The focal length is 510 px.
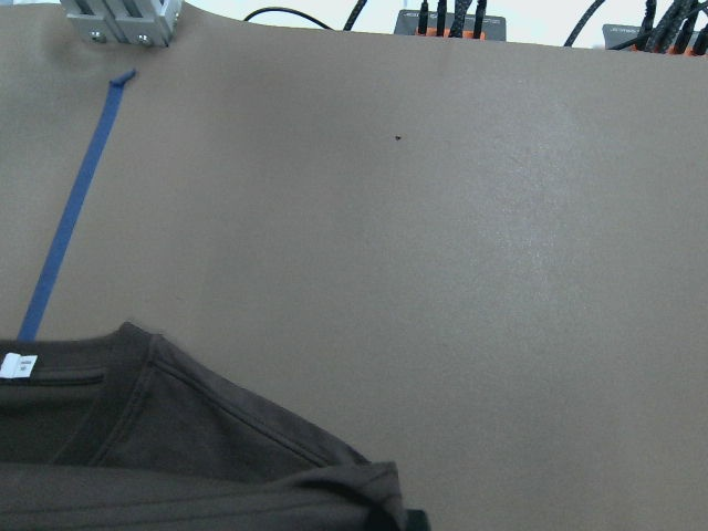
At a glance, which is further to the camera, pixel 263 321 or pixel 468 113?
pixel 468 113

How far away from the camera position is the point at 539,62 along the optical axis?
32.6cm

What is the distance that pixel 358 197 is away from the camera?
0.976 ft

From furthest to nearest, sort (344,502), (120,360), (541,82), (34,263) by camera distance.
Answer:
(541,82) > (34,263) > (120,360) > (344,502)

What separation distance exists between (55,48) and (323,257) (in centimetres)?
24.6

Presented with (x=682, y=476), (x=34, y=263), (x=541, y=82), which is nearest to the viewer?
(x=682, y=476)

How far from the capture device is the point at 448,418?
0.25 meters

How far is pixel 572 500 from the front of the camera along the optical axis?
9.34 inches

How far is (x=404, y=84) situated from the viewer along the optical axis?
32.5 cm

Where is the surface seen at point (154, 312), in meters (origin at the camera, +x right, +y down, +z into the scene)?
(-0.110, 0.027, 0.280)

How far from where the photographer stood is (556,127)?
309 millimetres

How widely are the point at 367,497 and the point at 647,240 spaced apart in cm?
20.3

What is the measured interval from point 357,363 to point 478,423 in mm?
66

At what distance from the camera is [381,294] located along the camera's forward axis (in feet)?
0.90

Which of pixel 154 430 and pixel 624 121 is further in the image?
pixel 624 121

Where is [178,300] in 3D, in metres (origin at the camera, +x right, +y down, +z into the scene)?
(-0.097, 0.020, 0.282)

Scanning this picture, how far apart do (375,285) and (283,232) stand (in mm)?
62

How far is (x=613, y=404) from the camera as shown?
0.25 meters

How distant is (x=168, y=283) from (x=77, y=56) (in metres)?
0.18

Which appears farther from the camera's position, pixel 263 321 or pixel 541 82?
pixel 541 82

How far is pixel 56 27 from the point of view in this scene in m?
0.36

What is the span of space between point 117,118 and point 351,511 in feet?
0.90

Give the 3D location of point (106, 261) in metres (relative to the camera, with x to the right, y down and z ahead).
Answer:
(-0.142, -0.001, 0.292)
